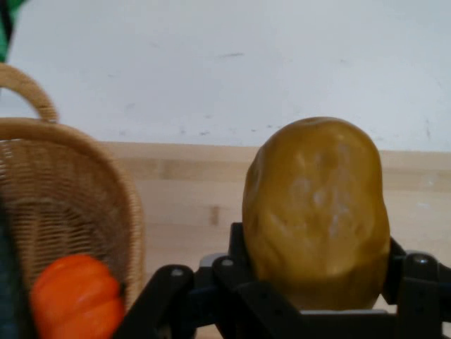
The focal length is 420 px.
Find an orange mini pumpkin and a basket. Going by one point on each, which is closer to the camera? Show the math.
Orange mini pumpkin: pixel (75, 301), depth ≈ 28.2 cm
Basket: pixel (63, 191), depth ≈ 40.7 cm
Depths: 28.2 < 40.7
Answer: orange mini pumpkin
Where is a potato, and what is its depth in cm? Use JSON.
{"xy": [316, 212], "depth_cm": 14.0}
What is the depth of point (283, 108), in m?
0.480
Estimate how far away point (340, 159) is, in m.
0.145
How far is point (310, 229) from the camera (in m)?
0.139
